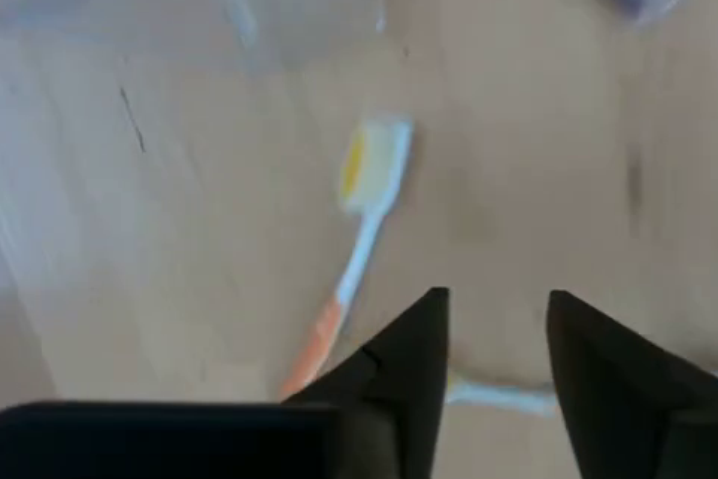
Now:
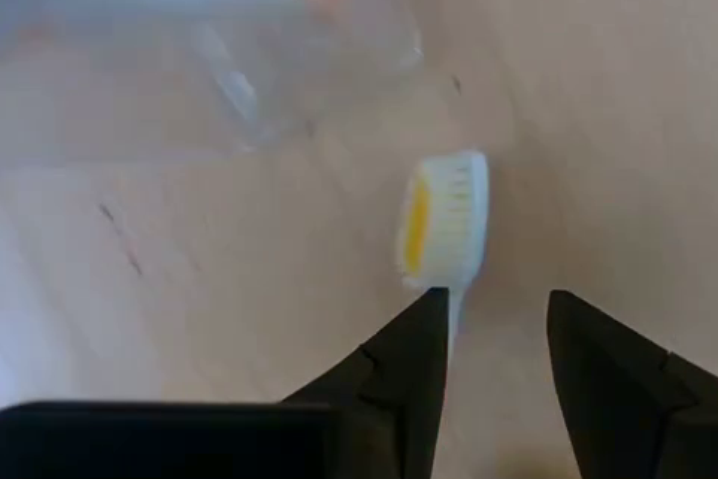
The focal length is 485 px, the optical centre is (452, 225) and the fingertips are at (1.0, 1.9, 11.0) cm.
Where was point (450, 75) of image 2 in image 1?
[402, 45]
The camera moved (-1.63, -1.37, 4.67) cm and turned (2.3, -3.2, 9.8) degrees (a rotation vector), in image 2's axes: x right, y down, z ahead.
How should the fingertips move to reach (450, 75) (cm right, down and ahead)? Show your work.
In image 1: (402, 45)
Lens distortion: small
Without the rotation = (402, 45) rotated by (-2.3, 3.2, -9.8) degrees = (402, 76)
Shift in x = 402 - 450 = -48 px
Pixels from centre = 402 - 452 = -50 px
Depth = (focal length × move right - pixels from centre × move ahead) / shift = (485 × (-1.63) - (-50) × 4.67) / (-48) = (-790.55 - (-233.5)) / (-48) = -557.05 / (-48) = 11.6 cm
Right of the camera = (x - centre x) × depth / focal length = (450 - 452) × 11.6 / 485 = 0.0 cm
Down from the camera = (y - centre y) × depth / focal length = (75 - 225) × 11.6 / 485 = -3.6 cm
Offset = (right, down, depth) - fingertips = (0.0, -3.6, 11.6) - (1.0, 1.9, 11.0) = (-1.0, -5.5, 0.6) cm
Would the fingertips close on that exact spot? no
